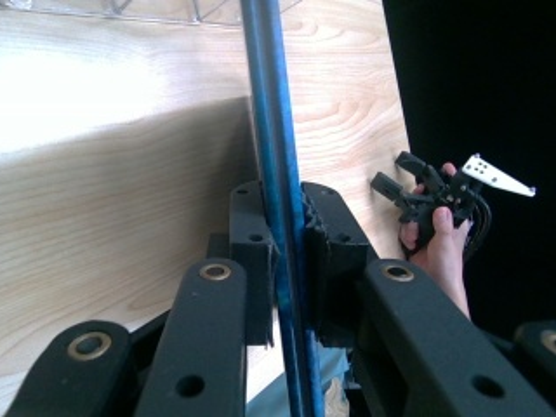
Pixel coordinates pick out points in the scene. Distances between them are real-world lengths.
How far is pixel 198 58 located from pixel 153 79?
55 millimetres

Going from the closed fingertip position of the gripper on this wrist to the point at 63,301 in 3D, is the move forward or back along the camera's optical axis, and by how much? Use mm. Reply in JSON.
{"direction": "forward", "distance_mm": 113}

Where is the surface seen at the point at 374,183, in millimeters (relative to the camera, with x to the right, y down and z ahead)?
(131, -35, 534)

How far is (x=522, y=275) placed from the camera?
105.7cm

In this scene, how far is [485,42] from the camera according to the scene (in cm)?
100.8

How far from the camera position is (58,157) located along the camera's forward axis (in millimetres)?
229

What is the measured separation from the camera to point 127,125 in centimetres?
26.8

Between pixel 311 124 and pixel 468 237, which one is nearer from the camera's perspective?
pixel 311 124

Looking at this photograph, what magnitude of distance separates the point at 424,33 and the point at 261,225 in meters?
1.18

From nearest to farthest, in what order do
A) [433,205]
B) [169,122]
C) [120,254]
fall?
[120,254], [169,122], [433,205]

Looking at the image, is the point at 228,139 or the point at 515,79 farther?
the point at 515,79

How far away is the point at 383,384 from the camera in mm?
73

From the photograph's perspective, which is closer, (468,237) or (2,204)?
(2,204)

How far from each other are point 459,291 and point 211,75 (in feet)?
1.44

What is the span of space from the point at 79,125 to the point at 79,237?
7.4cm

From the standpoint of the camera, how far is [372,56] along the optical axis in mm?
581

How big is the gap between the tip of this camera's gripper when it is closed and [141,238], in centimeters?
18.8

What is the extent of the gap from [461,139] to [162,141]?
3.299ft

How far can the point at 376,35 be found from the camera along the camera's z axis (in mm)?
597

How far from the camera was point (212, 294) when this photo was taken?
71mm

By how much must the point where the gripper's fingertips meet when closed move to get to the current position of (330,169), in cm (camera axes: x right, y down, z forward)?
(6.4, -5.0, 35.9)

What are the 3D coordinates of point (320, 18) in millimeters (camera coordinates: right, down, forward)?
(53, -240, 481)

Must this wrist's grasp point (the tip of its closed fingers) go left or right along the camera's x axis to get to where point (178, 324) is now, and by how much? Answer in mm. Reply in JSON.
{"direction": "left", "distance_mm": 17}

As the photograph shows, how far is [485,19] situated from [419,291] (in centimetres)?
115.8

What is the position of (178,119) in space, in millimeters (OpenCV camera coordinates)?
(-82, -73, 302)

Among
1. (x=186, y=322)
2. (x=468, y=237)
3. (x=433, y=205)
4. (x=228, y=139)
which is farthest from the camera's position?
(x=468, y=237)

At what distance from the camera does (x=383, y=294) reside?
72mm
